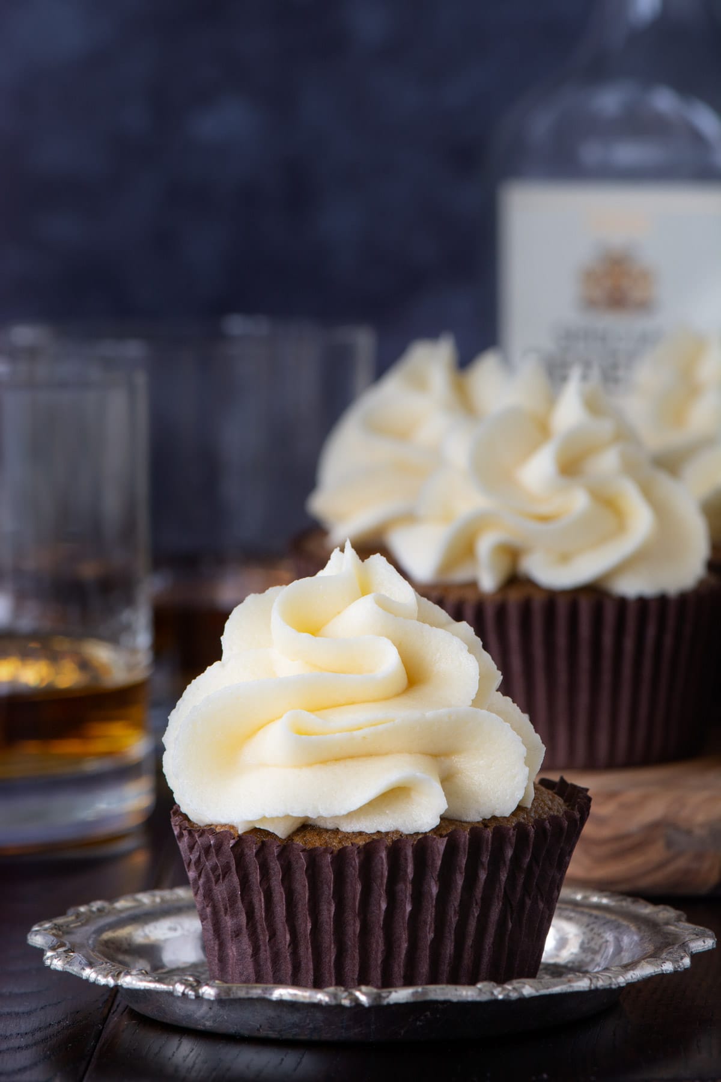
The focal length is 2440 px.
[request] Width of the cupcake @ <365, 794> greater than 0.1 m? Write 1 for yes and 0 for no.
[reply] 0
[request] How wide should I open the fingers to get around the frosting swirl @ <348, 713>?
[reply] 0.058 m
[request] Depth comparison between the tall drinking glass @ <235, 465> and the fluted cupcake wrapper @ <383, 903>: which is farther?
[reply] the tall drinking glass
